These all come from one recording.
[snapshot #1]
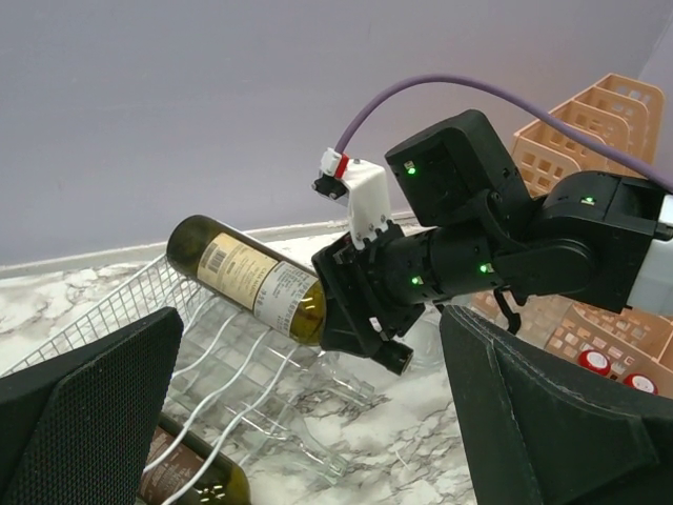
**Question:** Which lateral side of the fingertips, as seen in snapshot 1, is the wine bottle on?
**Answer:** Left.

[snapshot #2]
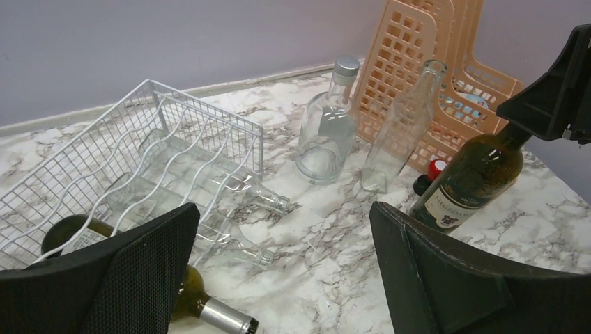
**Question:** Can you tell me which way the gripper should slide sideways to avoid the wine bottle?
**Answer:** Left.

